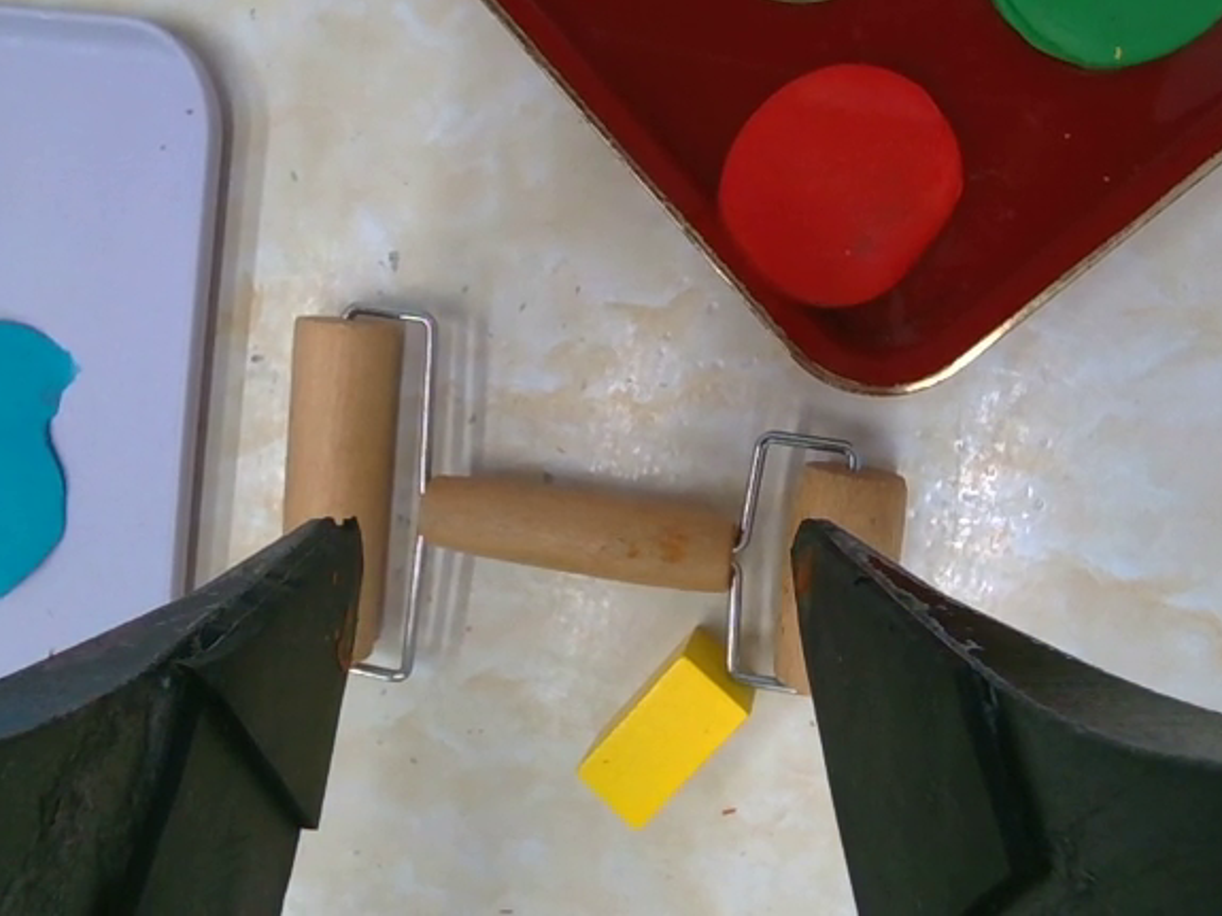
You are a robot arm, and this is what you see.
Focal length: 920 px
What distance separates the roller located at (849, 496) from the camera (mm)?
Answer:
238mm.
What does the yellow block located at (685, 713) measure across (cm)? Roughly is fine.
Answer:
3cm.
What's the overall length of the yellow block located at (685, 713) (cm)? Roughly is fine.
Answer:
5cm.
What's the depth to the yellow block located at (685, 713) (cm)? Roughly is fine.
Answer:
25cm.
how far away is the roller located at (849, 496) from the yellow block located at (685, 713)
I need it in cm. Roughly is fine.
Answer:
8cm.
